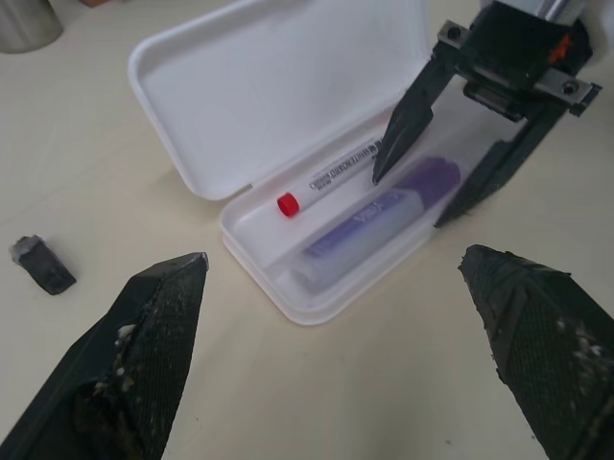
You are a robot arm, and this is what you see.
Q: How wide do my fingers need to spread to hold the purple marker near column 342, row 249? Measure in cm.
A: About 2.3cm.
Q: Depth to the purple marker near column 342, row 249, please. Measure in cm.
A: It's roughly 21.3cm from the lens.
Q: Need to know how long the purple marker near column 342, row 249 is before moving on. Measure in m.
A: About 0.115m, I think.
